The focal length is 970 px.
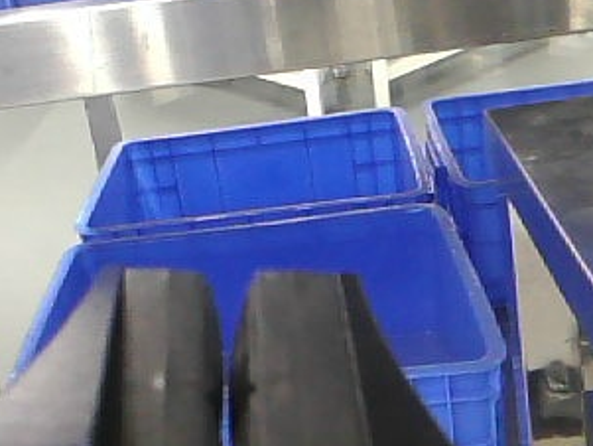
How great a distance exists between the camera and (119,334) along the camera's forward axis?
0.10 m

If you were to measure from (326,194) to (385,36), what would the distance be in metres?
0.85

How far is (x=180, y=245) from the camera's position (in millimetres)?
1100

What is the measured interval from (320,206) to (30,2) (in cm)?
54.7

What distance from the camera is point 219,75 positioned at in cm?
62.6

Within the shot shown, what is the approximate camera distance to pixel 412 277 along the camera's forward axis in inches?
45.06

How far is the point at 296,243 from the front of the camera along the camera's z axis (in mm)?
1118

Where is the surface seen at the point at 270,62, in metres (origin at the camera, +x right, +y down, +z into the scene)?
(-0.016, -0.103, 0.619)

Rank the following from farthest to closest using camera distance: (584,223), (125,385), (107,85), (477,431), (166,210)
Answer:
(166,210) > (477,431) > (107,85) > (584,223) > (125,385)

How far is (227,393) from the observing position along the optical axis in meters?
0.10

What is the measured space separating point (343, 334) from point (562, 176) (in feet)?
1.49

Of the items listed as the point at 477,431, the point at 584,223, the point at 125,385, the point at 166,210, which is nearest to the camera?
the point at 125,385

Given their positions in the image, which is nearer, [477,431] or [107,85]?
[107,85]

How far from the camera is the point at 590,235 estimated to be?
1.557ft

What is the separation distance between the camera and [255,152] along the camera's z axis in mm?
1422

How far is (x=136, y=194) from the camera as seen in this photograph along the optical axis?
1399mm

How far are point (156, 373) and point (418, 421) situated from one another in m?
0.03

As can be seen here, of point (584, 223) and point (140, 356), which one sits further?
point (584, 223)

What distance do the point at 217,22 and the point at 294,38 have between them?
0.05 m

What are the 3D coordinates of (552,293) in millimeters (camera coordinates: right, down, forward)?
(156, 41, 626)

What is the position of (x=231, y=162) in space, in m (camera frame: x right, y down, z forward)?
(-0.093, -0.087, 1.418)

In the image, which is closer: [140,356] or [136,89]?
[140,356]

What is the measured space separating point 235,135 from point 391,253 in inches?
14.42
